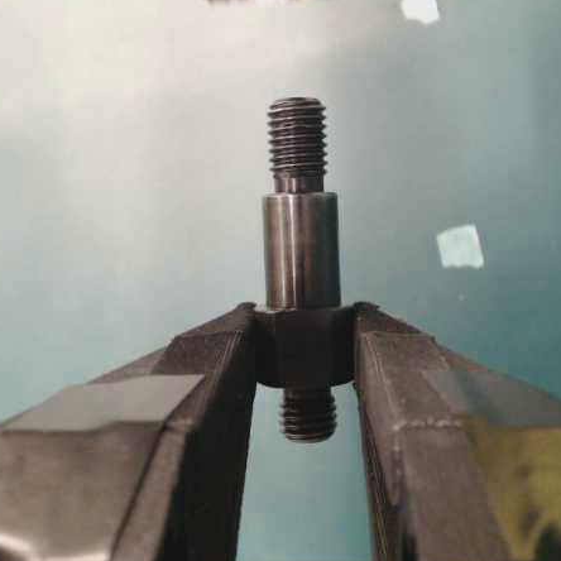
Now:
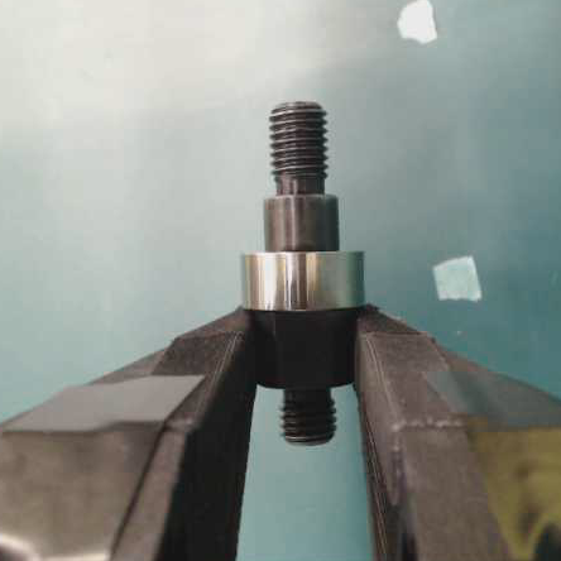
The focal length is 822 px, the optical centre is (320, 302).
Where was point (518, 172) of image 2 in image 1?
[519, 145]
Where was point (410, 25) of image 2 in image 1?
[412, 6]
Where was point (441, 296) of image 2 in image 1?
[444, 263]
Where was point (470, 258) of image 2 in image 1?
[473, 227]
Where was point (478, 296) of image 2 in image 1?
[480, 263]
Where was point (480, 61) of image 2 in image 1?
[482, 39]
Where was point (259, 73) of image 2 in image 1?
[266, 54]
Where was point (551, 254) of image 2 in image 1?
[551, 224]
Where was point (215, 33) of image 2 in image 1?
[223, 16]
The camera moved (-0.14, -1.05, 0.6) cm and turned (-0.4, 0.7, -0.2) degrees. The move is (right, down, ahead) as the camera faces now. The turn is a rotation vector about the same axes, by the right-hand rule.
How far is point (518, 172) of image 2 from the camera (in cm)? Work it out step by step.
Match in image 1: (519, 145)
Lens distortion: small
Corrected for the turn = (519, 145) rotated by (0.4, -0.7, 0.2) degrees = (509, 140)
Shift in y = 140 - 172 = -32 px
Pixels from centre = 140 - 302 = -162 px
Depth = (focal length · move down - pixels from centre · move ahead) / shift = (822 · (-1.05) - (-162) · 0.6) / (-32) = (-863.1 - (-97.2)) / (-32) = -765.9 / (-32) = 23.9 cm
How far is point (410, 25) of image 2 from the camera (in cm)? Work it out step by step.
Match in image 1: (412, 6)
Lens distortion: small
Corrected for the turn = (412, 6) rotated by (0.4, -0.7, 0.2) degrees = (403, 0)
Shift in y = 0 - 25 = -25 px
Pixels from centre = 0 - 302 = -302 px
Depth = (focal length · move down - pixels from centre · move ahead) / shift = (822 · (-1.05) - (-302) · 0.6) / (-25) = (-863.1 - (-181.2)) / (-25) = -681.9 / (-25) = 27.3 cm
